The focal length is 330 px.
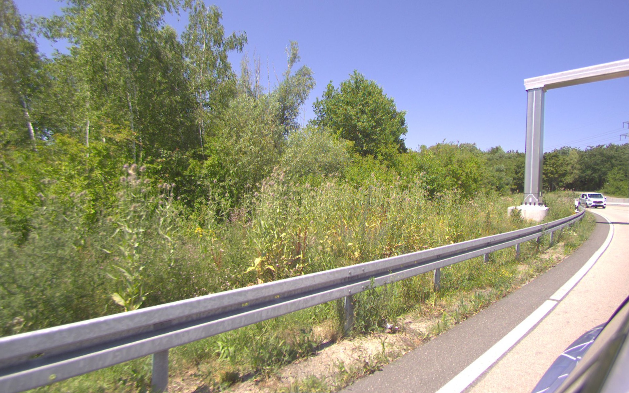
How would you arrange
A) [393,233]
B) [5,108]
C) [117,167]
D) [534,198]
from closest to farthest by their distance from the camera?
[393,233] < [117,167] < [5,108] < [534,198]

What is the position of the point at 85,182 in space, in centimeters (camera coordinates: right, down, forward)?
(-670, -29, 967)

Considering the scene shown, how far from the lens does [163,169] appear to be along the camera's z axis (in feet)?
35.5

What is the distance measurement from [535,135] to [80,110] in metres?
21.3

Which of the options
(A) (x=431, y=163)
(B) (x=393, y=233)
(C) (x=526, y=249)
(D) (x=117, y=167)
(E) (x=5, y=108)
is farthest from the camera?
(A) (x=431, y=163)

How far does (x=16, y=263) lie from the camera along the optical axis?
449cm

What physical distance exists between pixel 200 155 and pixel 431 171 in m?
14.1

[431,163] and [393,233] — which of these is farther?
[431,163]

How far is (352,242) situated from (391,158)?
1469 cm

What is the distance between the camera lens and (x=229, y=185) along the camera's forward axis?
11.1 m

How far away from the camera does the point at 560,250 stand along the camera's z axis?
9.06m

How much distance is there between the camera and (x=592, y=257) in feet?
25.3

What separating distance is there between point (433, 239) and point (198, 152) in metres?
8.74

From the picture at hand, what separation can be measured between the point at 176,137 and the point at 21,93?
4952mm

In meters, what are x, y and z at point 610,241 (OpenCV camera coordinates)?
(9.97, 1.55, 10.78)

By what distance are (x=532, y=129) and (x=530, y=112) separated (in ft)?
3.16

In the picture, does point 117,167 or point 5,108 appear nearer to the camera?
point 117,167

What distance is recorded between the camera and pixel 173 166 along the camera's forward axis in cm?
1075

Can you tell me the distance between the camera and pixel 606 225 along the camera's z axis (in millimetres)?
16231

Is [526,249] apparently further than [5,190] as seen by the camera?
Yes

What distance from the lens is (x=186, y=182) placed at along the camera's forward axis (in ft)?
36.2

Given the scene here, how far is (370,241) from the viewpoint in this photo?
6838mm

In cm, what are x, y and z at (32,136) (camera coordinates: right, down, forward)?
(-844, -164, 989)
